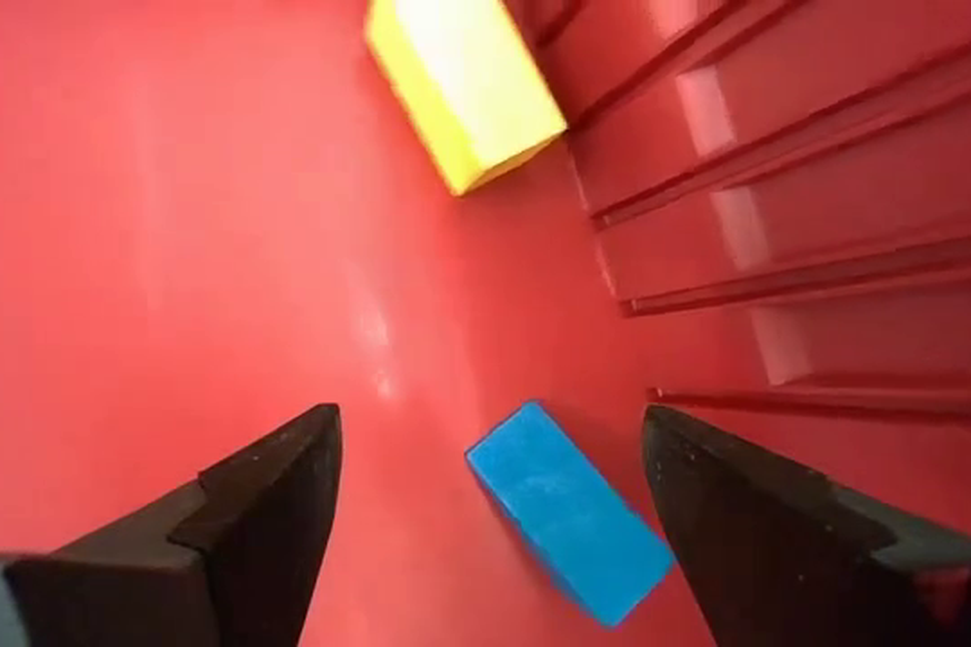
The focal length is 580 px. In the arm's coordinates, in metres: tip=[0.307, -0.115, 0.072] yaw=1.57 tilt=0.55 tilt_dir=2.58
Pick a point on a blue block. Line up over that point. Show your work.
Blue block: at (608, 559)
Spot straight below the gripper: (399, 416)
Offset right in the picture ≈ 0.059 m
Offset up in the picture ≈ -0.043 m
Picture right, in the arm's axes = (cos(yaw), sin(yaw)) = (cos(1.57), sin(1.57)) = (0.001, 1.000)
Picture up, in the arm's axes = (-sin(yaw), cos(yaw)) = (-1.000, 0.001)
Move = offset right * picture right + offset up * picture up = 0.059 * (0.001, 1.000) + (-0.043) * (-1.000, 0.001) = (0.043, 0.059) m
New position = tip + move = (0.307, -0.115) + (0.043, 0.059) = (0.350, -0.056) m
Length of the move = sqrt(0.043^2 + 0.059^2) = 0.073 m
Lined up to begin with (within 0.02 m)? 0.073 >= 0.02, so no
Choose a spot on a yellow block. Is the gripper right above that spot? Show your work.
Yellow block: at (448, 47)
Spot straight below the gripper: (399, 416)
Offset right in the picture ≈ 0.006 m
Offset up in the picture ≈ 0.103 m
Picture right, in the arm's axes = (cos(yaw), sin(yaw)) = (cos(1.57), sin(1.57)) = (0.001, 1.000)
Picture up, in the arm's axes = (-sin(yaw), cos(yaw)) = (-1.000, 0.001)
Move = offset right * picture right + offset up * picture up = 0.006 * (0.001, 1.000) + 0.103 * (-1.000, 0.001) = (-0.103, 0.006) m
New position = tip + move = (0.307, -0.115) + (-0.103, 0.006) = (0.204, -0.109) m
Length of the move = sqrt((-0.103)^2 + 0.006^2) = 0.103 m
Lined up (within 0.02 m)? 0.103 >= 0.02, so no
